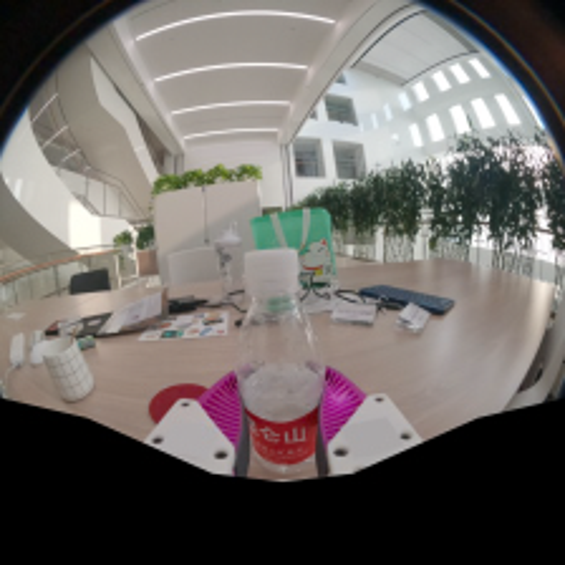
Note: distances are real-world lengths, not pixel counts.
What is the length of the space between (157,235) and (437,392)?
3.232 meters

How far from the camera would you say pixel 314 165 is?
567.0 cm

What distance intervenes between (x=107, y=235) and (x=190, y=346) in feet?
17.269

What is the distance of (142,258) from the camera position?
9.357 feet

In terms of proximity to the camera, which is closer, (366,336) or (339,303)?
(366,336)

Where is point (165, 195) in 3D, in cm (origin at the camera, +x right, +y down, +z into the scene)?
(-166.2, -120.1, 259.3)

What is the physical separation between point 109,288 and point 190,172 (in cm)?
218.6

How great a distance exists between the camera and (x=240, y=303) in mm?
618

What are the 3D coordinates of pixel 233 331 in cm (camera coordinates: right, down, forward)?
(-10.4, 10.4, 43.8)

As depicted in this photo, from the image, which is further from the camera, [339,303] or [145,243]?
[145,243]

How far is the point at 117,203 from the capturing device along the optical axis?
404.9cm

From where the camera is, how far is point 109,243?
381.0cm

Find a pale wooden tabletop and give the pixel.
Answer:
(467, 341)

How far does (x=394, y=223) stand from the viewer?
113.36 inches

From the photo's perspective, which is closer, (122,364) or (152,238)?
(122,364)

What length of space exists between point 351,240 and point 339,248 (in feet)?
1.923

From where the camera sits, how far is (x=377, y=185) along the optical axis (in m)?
3.040

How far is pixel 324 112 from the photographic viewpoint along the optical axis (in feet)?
15.637
